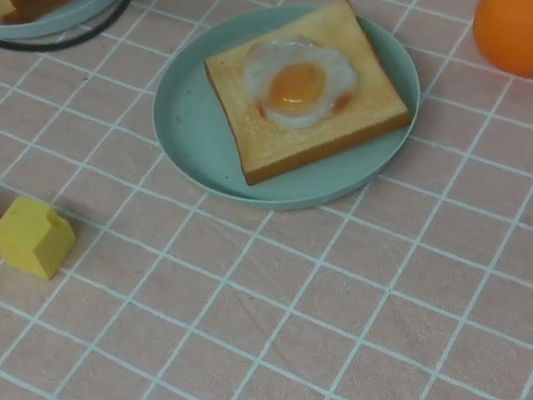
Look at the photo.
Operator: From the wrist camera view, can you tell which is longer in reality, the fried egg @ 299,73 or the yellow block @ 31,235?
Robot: the fried egg
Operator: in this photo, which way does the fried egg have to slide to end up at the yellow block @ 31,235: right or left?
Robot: left
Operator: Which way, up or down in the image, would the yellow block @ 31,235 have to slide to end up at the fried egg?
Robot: up
